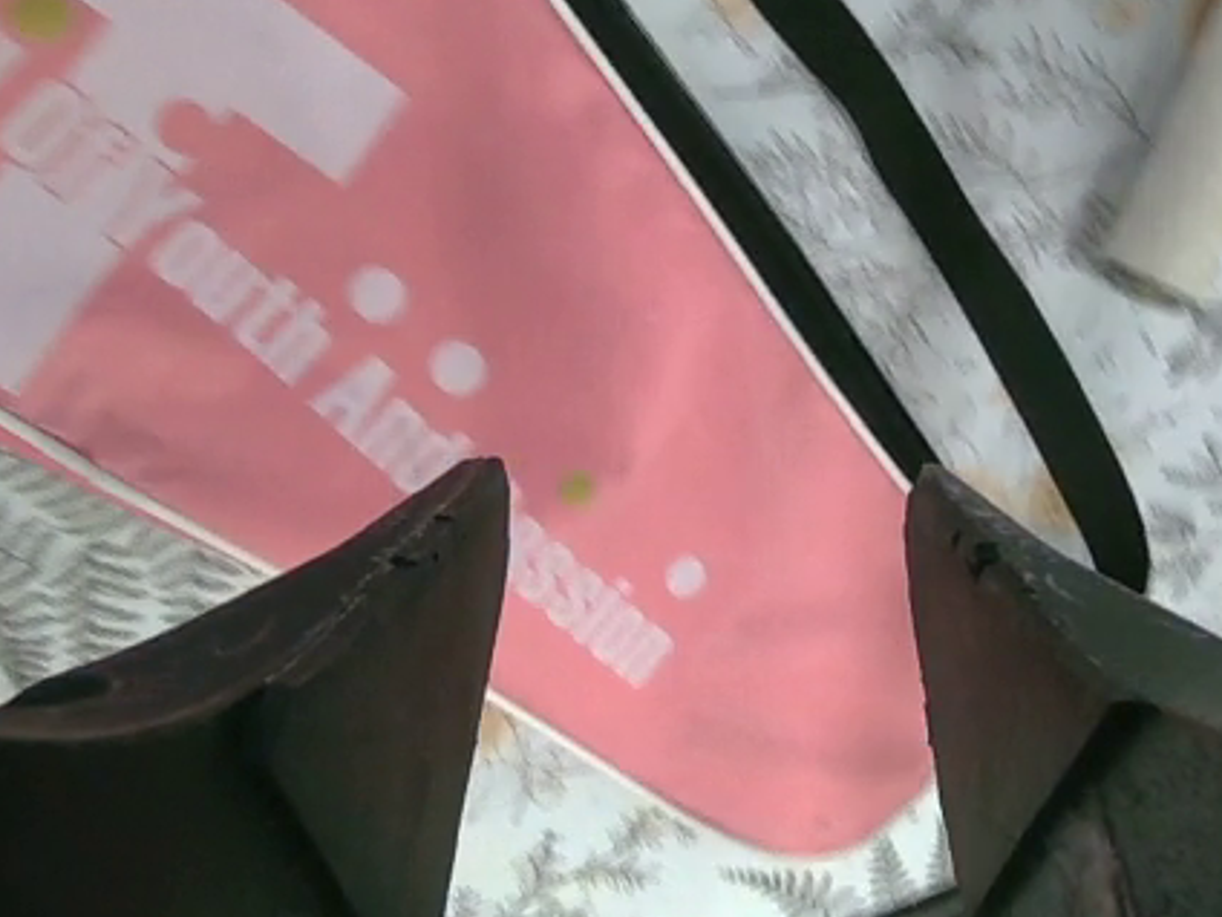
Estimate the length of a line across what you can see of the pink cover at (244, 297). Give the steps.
Actual size: about 14.1 cm
Edge pixels: (53, 436), (586, 52)
Apparent size = sqrt((586 - 53)^2 + (436 - 52)^2) = 657 px
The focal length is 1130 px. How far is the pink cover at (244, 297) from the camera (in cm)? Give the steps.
Distance = focal length * actual size / apparent size = 1130 * 14.1 / 657 = 24.3 cm
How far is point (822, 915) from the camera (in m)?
0.332
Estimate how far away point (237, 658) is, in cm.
8.1
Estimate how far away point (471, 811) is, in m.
0.294
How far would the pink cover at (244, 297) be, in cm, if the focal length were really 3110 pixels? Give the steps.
Distance = focal length * actual size / apparent size = 3110 * 14.1 / 657 = 66.7 cm
